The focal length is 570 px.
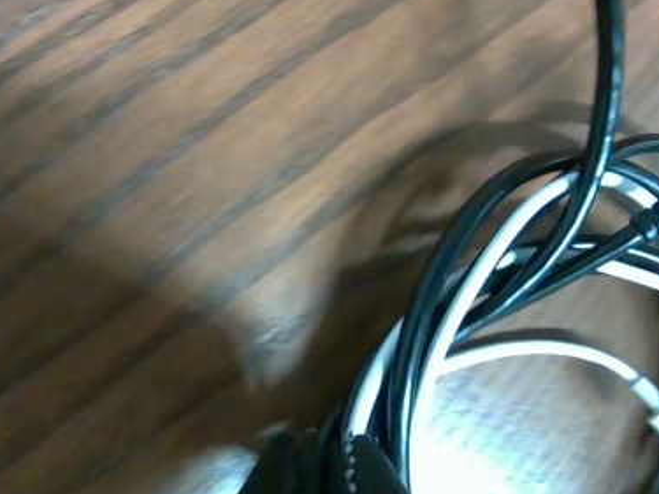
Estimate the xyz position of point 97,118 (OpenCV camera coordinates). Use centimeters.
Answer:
(-4.1, -2.2, 10.0)

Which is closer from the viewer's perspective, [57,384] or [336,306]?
[57,384]

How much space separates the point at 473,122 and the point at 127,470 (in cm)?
10.2

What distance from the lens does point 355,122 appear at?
0.392 feet

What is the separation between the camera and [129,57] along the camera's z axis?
0.102 m

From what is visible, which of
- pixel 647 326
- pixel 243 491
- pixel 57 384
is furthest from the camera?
pixel 647 326

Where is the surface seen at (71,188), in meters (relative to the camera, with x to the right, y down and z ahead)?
(-0.045, -0.010, 0.098)

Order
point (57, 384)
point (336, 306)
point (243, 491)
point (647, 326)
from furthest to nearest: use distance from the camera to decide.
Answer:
point (647, 326) > point (336, 306) > point (57, 384) > point (243, 491)

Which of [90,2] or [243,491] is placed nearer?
[243,491]

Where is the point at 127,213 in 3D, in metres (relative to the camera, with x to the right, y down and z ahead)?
(-0.036, -0.006, 0.102)

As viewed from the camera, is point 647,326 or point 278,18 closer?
point 278,18

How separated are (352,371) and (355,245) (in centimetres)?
2.6

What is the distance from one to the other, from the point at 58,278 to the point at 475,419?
0.093 meters

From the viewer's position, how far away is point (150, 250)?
0.339 ft

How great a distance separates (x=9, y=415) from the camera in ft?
0.309

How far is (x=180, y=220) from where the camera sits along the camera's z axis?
106 millimetres

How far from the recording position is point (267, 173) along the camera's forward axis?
11.2 cm

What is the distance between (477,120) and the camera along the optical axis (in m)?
0.131

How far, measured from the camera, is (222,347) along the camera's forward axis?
4.27 inches

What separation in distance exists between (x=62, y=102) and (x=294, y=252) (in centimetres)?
4.9

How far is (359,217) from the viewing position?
0.393ft

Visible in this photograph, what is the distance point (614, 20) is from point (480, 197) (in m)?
0.041

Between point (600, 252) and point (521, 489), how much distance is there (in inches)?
2.40
